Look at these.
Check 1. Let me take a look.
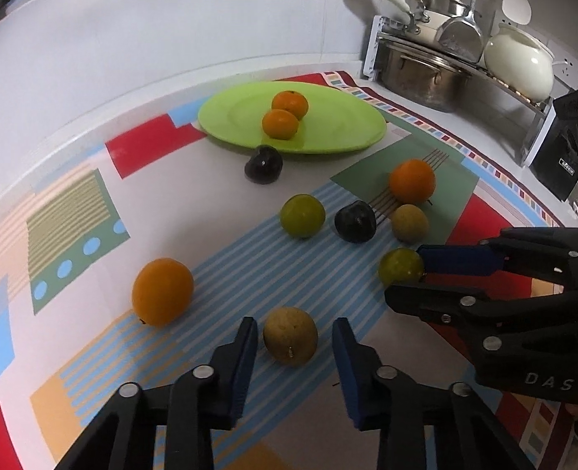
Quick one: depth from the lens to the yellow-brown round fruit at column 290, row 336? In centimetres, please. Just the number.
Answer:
10.4
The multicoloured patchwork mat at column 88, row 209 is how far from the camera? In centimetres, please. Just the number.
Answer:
18.0
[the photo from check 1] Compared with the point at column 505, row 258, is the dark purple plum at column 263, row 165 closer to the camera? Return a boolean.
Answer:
false
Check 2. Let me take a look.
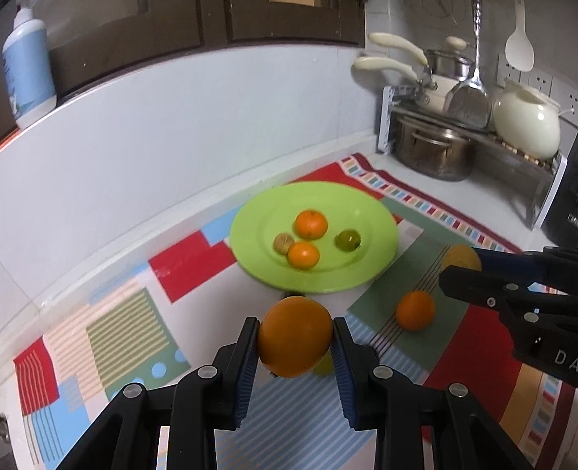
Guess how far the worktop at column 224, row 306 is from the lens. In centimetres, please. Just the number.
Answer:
26.2
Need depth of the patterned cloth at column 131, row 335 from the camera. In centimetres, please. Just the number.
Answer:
23.4
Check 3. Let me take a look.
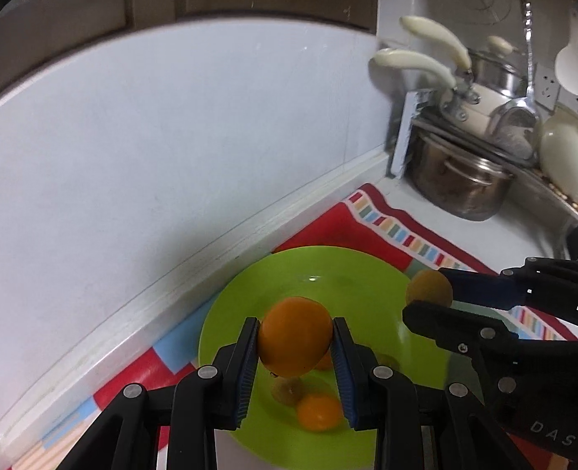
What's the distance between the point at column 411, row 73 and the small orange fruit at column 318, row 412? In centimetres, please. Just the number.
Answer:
50.0
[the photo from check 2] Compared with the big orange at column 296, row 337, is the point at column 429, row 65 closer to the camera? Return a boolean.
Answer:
false
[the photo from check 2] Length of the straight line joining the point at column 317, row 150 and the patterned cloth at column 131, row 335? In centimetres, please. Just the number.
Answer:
40.8
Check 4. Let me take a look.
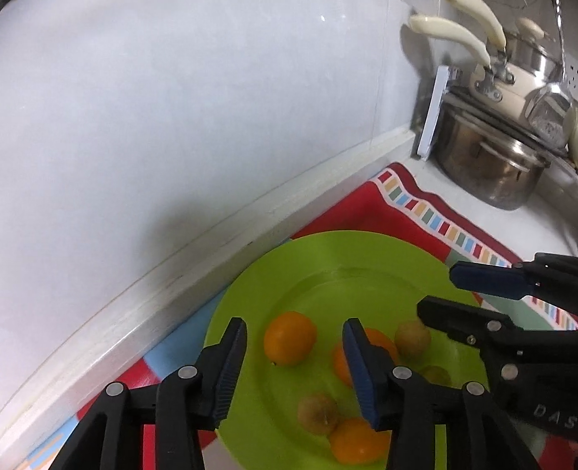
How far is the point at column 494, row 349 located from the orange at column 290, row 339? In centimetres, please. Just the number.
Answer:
11.3
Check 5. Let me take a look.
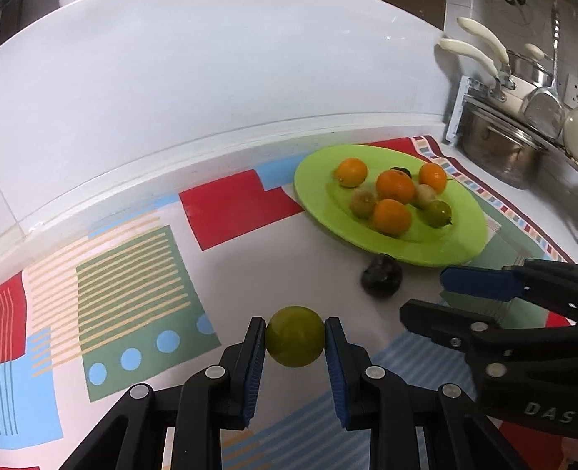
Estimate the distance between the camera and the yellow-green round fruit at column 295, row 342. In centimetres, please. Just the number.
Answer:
9.9
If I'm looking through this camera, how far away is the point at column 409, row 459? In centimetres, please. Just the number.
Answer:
3.6
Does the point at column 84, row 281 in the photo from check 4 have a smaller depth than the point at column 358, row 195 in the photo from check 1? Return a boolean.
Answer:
true
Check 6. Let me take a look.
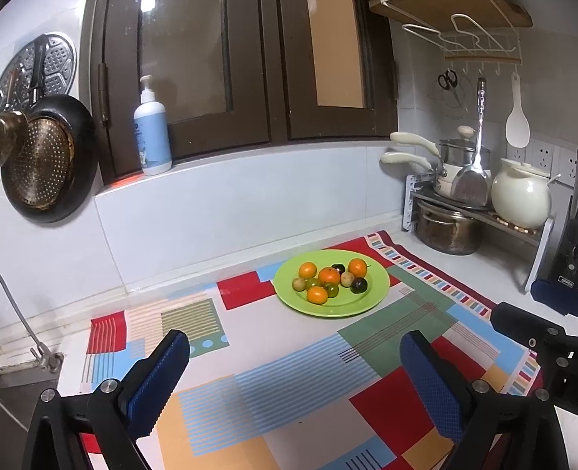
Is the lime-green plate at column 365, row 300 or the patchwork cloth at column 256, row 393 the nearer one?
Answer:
patchwork cloth
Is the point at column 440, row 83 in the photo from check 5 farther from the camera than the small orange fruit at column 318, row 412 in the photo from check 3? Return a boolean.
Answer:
true
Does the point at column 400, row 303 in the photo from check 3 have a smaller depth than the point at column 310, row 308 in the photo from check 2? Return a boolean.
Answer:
false
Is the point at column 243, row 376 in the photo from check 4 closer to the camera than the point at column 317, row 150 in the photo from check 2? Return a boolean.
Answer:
true
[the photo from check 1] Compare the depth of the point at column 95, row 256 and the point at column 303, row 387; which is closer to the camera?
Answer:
point at column 303, row 387
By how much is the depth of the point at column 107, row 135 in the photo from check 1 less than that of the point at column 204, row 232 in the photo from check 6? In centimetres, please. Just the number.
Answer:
24.0
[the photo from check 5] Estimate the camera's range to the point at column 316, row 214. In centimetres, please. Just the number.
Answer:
20.9
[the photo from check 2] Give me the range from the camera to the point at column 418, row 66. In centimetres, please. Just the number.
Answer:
40.7
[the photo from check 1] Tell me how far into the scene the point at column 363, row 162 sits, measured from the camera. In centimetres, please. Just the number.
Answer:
23.6
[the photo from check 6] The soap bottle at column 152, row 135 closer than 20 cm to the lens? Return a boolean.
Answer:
false
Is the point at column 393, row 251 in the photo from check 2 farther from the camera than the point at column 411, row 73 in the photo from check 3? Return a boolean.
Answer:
false
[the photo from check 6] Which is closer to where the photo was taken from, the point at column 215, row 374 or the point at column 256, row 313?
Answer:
point at column 215, row 374
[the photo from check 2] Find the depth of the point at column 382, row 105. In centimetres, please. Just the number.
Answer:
51.5
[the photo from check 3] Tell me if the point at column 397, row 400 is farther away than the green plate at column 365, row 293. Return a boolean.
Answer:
false
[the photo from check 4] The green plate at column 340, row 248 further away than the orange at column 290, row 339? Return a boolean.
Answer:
true
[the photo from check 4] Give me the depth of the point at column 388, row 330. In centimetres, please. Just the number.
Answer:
17.2
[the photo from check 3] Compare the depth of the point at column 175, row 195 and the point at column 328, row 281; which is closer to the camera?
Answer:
point at column 175, row 195
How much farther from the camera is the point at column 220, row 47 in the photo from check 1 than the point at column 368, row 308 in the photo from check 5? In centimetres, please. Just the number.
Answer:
10.7
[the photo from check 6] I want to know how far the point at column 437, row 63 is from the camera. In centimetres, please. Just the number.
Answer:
49.7
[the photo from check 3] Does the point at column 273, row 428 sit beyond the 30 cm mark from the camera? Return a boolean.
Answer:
false
